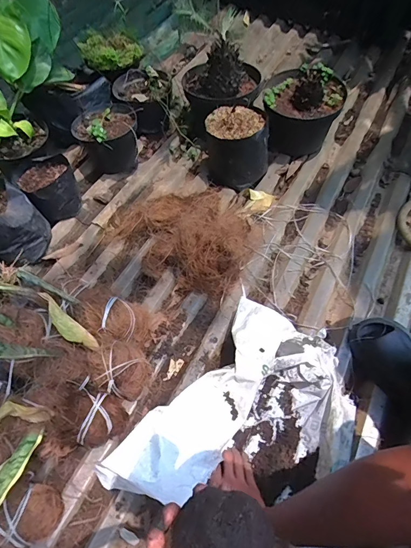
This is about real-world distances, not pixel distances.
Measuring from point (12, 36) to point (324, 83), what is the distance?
0.76 m

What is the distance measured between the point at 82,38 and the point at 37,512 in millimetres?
1190

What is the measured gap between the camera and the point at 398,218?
0.91m

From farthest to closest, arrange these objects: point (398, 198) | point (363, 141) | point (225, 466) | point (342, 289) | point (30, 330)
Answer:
point (363, 141)
point (398, 198)
point (342, 289)
point (30, 330)
point (225, 466)

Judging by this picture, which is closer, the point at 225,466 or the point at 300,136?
the point at 225,466

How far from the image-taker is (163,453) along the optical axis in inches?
20.03

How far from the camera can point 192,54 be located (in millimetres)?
1451

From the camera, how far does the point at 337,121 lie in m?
1.14

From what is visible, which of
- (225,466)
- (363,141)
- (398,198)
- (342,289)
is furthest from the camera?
(363,141)

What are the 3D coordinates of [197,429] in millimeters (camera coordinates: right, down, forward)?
(-12, 235, 546)

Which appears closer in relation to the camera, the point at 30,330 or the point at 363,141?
the point at 30,330

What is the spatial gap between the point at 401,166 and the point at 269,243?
47.7cm

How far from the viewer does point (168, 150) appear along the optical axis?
3.491 feet

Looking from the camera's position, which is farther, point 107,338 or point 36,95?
point 36,95

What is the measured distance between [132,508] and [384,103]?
1358mm

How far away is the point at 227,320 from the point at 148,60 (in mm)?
1071

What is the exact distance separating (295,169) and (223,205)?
260mm

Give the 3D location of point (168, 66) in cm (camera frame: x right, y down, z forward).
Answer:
(-13.7, -76.0, 132.4)

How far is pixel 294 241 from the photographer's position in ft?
2.88

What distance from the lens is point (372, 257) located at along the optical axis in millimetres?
851

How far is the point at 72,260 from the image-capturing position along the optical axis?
0.86 metres

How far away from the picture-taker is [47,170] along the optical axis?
0.89 metres

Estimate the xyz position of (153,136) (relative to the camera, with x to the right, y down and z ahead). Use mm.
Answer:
(-159, -426, 1117)
